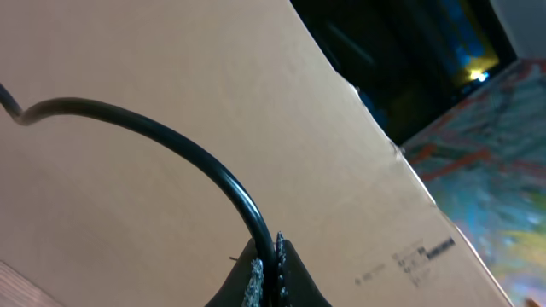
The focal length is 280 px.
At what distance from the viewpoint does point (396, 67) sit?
241.4 cm

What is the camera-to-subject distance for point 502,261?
1823 mm

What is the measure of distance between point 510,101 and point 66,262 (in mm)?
3043

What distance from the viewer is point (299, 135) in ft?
1.689

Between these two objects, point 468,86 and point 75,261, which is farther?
point 468,86

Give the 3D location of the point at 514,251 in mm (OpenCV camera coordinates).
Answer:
(1589, 648, 1814)

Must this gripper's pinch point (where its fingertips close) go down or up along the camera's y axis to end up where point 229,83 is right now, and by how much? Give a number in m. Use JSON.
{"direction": "up", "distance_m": 0.155}

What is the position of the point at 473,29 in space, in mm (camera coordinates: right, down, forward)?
(1738, -1083, 2380)

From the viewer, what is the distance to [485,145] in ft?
7.375

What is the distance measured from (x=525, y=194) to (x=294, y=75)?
7.550 feet

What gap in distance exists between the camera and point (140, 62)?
45.9cm

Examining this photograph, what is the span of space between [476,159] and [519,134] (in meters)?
0.348

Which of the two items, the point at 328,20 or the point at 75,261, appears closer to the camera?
the point at 75,261

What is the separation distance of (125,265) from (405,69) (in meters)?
2.564

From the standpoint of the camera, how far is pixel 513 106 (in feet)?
7.452

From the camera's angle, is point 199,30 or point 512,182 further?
point 512,182

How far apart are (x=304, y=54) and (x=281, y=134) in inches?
5.74

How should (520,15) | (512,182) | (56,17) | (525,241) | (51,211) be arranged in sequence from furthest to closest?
1. (520,15)
2. (512,182)
3. (525,241)
4. (51,211)
5. (56,17)

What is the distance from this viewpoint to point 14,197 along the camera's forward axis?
0.513m

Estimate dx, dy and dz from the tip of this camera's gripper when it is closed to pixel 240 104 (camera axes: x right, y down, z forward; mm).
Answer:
(-59, -122, 397)

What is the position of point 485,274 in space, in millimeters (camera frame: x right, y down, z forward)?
(463, 263, 599)

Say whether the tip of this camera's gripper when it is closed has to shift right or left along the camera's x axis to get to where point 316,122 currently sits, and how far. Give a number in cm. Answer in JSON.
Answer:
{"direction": "right", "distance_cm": 7.9}

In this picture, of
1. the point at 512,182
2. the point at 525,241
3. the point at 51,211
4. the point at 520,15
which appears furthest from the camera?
the point at 520,15

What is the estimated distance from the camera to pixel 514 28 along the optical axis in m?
2.329

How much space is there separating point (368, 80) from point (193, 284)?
2.281 metres

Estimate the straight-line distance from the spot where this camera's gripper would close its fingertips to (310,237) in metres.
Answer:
0.499

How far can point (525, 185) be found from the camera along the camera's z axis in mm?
1955
